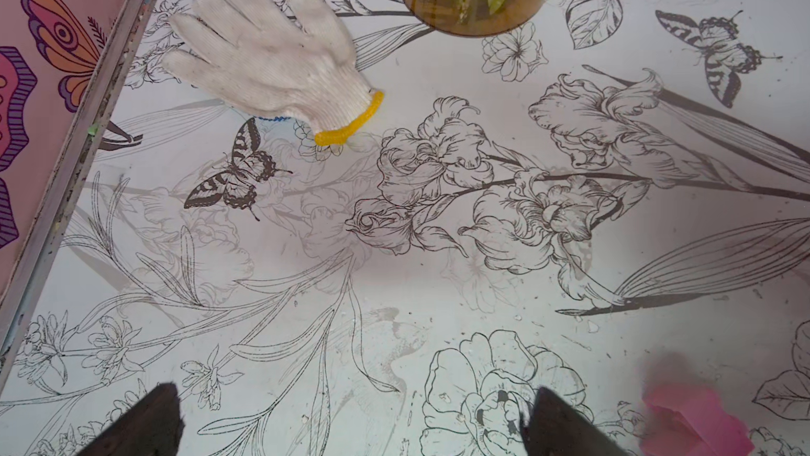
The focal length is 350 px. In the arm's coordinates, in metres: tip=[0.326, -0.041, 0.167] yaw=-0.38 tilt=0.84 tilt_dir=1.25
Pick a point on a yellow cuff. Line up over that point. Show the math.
Yellow cuff: pixel (327, 138)
Going straight down, the gripper lands at: (371, 374)
Offset right in the picture ≈ -0.031 m
Offset up in the picture ≈ 0.158 m
Picture right, in the arm's axes = (cos(yaw), sin(yaw)) = (cos(-0.38), sin(-0.38)) = (0.929, -0.371)
Picture up, in the arm's axes = (-sin(yaw), cos(yaw)) = (0.371, 0.929)
Move = offset right · picture right + offset up · picture up = -0.031 · (0.929, -0.371) + 0.158 · (0.371, 0.929) = (0.030, 0.158) m
New position = tip + move = (0.326, -0.041) + (0.030, 0.158) = (0.356, 0.117) m
Distance to move = √(0.030² + 0.158²) = 0.161 m
Lined up to begin with (within 0.02 m)? 0.161 ≥ 0.02, so no
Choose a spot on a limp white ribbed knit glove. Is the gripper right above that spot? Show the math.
Limp white ribbed knit glove: pixel (278, 70)
Going straight down, the gripper lands at: (371, 374)
Offset right in the picture ≈ -0.078 m
Offset up in the picture ≈ 0.232 m
Picture right, in the arm's axes = (cos(yaw), sin(yaw)) = (cos(-0.38), sin(-0.38)) = (0.929, -0.371)
Picture up, in the arm's axes = (-sin(yaw), cos(yaw)) = (0.371, 0.929)
Move = offset right · picture right + offset up · picture up = -0.078 · (0.929, -0.371) + 0.232 · (0.371, 0.929) = (0.014, 0.244) m
New position = tip + move = (0.326, -0.041) + (0.014, 0.244) = (0.340, 0.203) m
Distance to move = √(0.014² + 0.244²) = 0.244 m
Lined up (within 0.02 m)? 0.244 ≥ 0.02, so no
